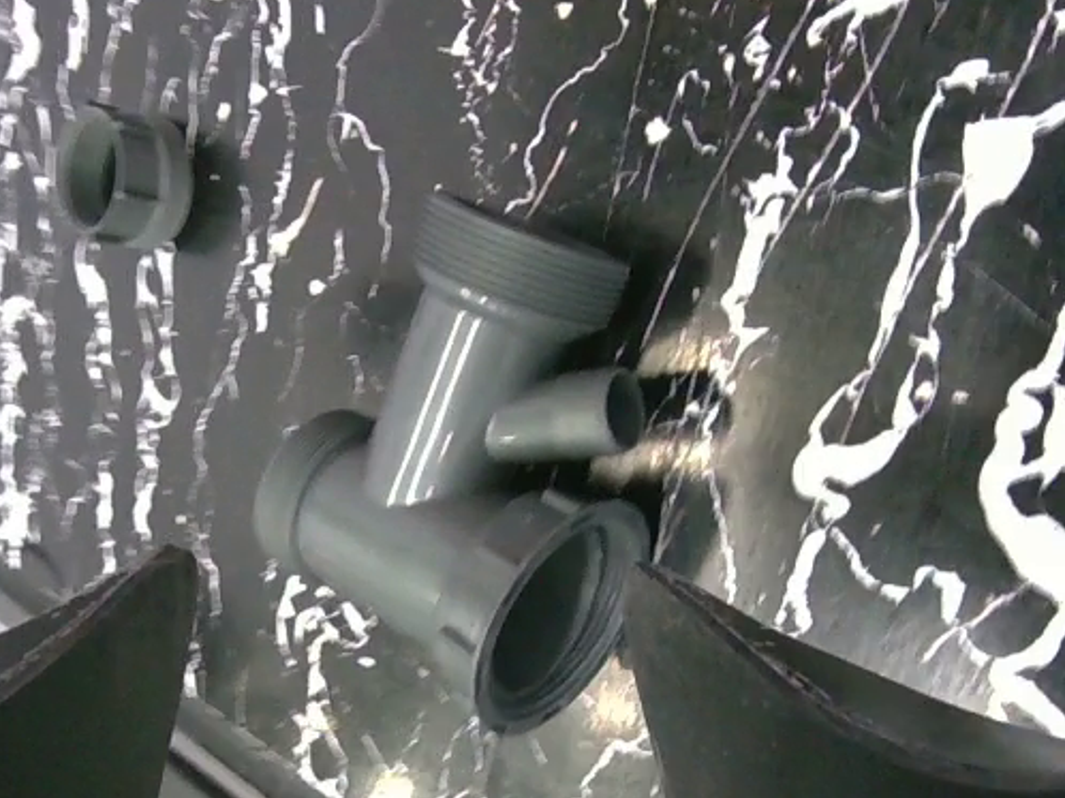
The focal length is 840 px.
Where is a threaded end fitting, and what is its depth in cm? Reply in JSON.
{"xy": [542, 272], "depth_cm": 20.0}
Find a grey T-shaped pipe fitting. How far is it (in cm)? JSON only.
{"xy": [394, 512], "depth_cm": 23.3}
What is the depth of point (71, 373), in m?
0.430
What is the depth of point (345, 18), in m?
0.293
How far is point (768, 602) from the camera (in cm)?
22.0
